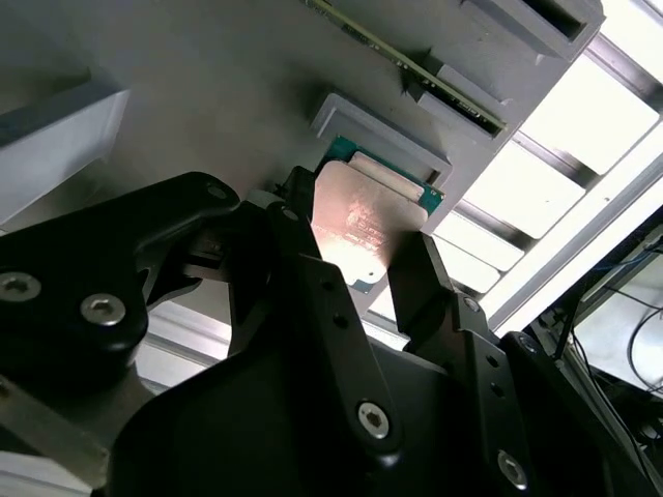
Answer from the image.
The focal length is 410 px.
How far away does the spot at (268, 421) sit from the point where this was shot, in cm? Roughly 6.3 cm.
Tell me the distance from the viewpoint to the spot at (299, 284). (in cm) Roughly 8.4 cm.
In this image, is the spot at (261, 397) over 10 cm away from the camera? No.
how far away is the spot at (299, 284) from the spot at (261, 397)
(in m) Roughly 0.025 m.
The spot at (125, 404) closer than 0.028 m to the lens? No.
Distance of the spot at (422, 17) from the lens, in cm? Roughly 14.5 cm.
